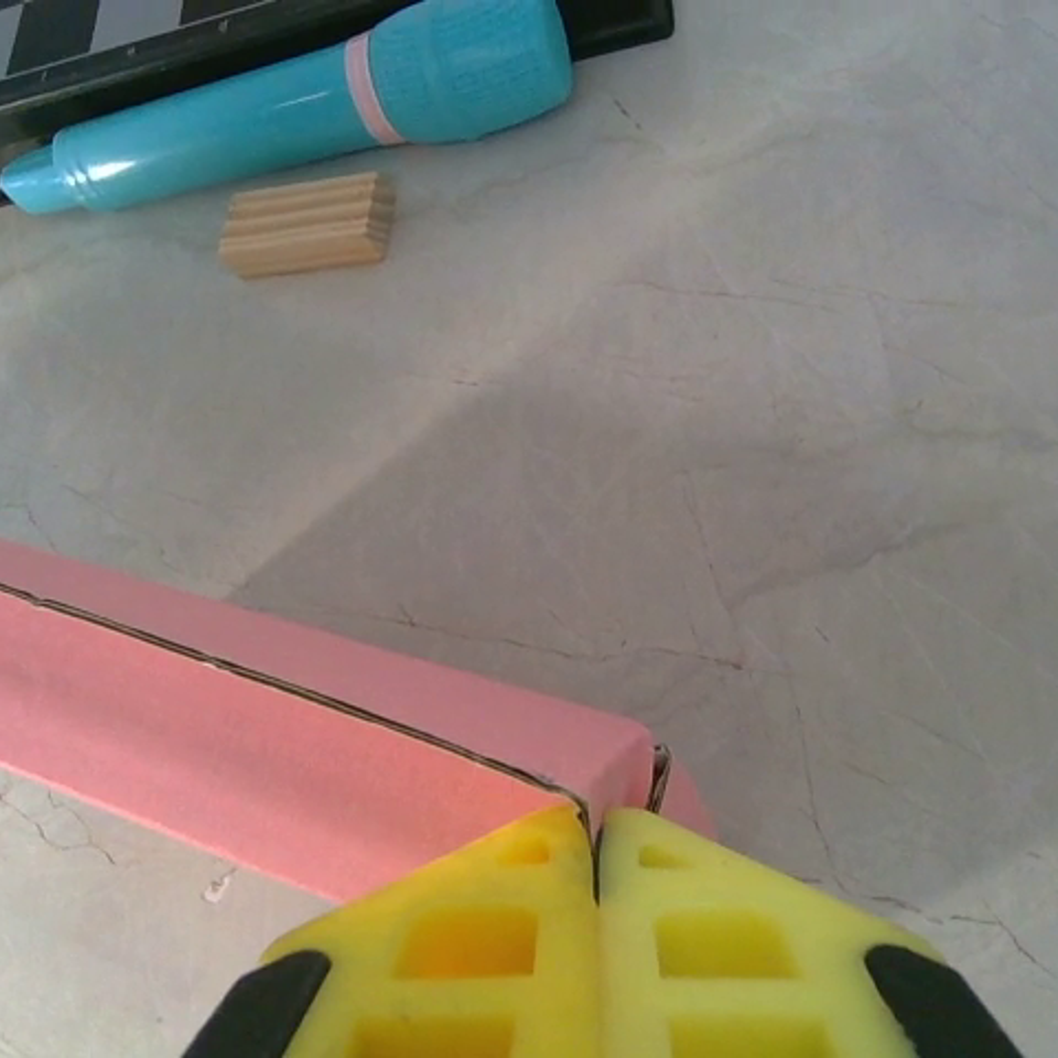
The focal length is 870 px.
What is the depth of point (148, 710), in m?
0.114
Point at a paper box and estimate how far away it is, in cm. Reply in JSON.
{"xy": [333, 761], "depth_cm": 10.4}
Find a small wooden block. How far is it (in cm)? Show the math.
Position in the image: (314, 225)
Endpoints: (221, 236), (394, 215)
Size in pixels = √((394 − 221)² + (236 − 215)²) = 174 px
True size ≈ 6.4 cm
Depth = focal length × true size / size in pixels = 870 × 6.4 / 174 = 32.0 cm
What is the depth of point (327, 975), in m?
0.061
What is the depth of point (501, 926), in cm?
7.1
